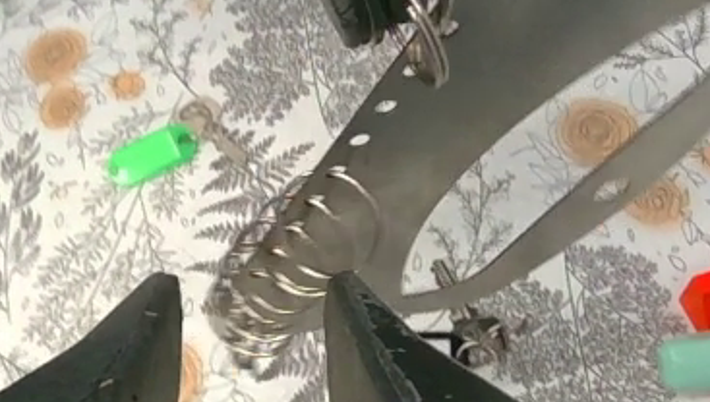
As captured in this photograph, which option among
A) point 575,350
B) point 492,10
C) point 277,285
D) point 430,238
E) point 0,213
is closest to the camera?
point 492,10

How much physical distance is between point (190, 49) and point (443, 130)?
1.117 feet

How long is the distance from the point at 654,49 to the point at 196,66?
0.24 meters

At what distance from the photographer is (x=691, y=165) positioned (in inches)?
16.02

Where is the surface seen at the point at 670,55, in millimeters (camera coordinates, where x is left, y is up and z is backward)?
(-156, 74, -438)

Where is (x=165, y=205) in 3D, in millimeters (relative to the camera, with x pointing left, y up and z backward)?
(98, -2, -421)

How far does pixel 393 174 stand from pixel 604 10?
0.05 metres

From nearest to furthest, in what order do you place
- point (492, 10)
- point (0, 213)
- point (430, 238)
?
1. point (492, 10)
2. point (430, 238)
3. point (0, 213)

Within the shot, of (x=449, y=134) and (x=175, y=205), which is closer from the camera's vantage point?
(x=449, y=134)

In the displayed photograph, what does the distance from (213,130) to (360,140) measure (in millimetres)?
292

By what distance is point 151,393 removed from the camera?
10.8 cm

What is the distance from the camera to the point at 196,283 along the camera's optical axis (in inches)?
15.65

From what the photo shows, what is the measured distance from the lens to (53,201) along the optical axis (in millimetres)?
428

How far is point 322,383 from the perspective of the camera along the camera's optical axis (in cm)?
37.0

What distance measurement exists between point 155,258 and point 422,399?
13.13 inches

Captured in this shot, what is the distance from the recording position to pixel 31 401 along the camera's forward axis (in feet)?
0.28

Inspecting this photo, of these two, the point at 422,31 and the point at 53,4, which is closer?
the point at 422,31

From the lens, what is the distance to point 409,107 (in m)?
0.15

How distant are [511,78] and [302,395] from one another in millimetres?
248

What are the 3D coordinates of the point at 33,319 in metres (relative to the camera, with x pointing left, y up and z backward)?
(0.158, -0.058, -0.396)

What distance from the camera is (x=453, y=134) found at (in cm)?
15.8

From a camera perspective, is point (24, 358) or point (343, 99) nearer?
point (24, 358)

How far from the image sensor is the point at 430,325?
378 mm
